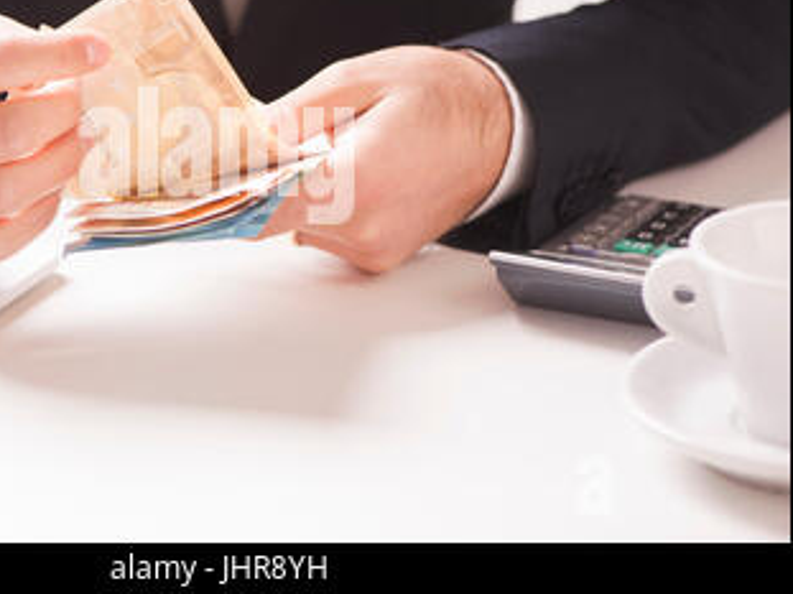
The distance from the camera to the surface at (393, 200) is 0.957 meters.
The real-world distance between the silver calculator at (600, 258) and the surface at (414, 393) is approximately 0.125 meters.
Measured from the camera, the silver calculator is 0.914 meters away.
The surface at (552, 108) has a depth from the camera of 1.034 meters.
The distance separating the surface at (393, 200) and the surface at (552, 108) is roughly 0.123 meters.
